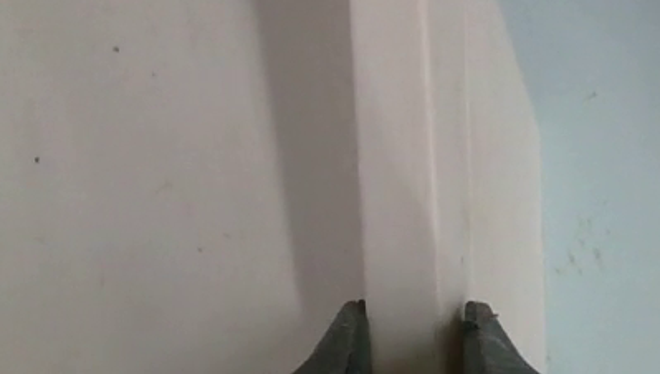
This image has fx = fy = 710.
**Depth estimate for the point at (285,293), please. Report lengths in millimeters. Format: JSON**
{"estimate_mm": 164}

**Looking at this photo, what's the depth of the point at (247,17) (millimeters)? Format: JSON**
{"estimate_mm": 177}

**how far is it the point at (397,311) to the point at (129,143)
Report lengths in millimeters. Format: JSON**
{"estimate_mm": 90}

**depth of the point at (311,100)
Report lengths in millimeters. Format: JSON**
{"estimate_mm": 169}

**Find the depth of the point at (101,232). Report lengths in millimeters. Format: JSON**
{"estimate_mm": 180}

**What's the straight distance from the point at (247,17) over to the point at (285,293) (millimeters)? Format: JSON**
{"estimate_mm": 67}

**From where the camera stands, is the point at (397,311) or the point at (129,143) closer? Format: JSON**
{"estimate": "point at (397,311)"}

**Depth reading at the point at (119,318) (millimeters)? Format: JSON**
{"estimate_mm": 176}

